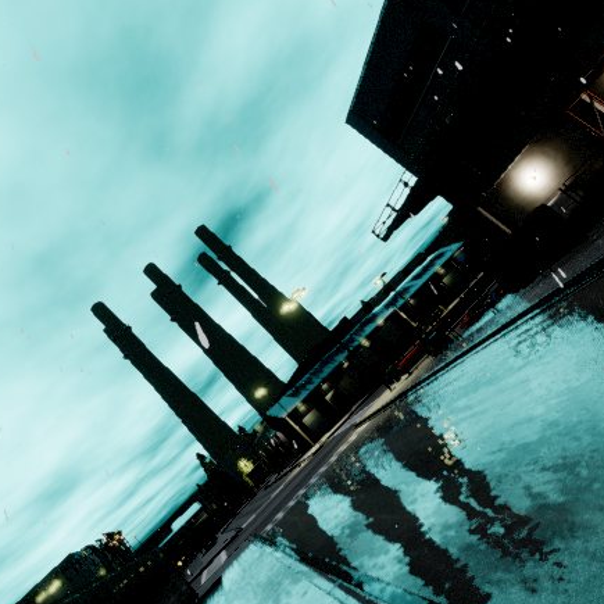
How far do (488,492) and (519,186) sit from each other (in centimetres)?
2362

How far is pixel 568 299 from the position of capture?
559 inches

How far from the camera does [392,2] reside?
25876 mm

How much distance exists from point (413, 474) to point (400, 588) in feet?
16.9

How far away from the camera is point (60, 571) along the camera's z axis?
2583 inches

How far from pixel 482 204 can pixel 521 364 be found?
19.4 metres

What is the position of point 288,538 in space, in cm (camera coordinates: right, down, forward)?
(-62, 1040, 1852)

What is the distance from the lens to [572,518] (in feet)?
16.9

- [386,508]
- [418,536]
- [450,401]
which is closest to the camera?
[418,536]

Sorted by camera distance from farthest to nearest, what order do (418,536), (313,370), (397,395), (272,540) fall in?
(313,370), (397,395), (272,540), (418,536)

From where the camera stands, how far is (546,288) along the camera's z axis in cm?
1691

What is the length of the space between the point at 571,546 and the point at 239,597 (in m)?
13.6

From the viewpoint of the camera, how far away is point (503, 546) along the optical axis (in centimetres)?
570

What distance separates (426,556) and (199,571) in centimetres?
4388

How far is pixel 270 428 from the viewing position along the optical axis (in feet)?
225

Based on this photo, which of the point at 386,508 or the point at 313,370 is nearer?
the point at 386,508

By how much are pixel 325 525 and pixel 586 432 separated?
10.5m

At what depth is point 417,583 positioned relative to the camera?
6532 millimetres

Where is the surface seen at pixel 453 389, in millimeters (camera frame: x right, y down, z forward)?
(5404, 3287, 16694)

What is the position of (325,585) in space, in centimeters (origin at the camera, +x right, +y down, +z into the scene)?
(48, 581, 863)

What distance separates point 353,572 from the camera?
872 cm

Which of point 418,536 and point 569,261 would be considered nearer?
point 418,536

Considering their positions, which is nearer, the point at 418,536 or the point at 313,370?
the point at 418,536
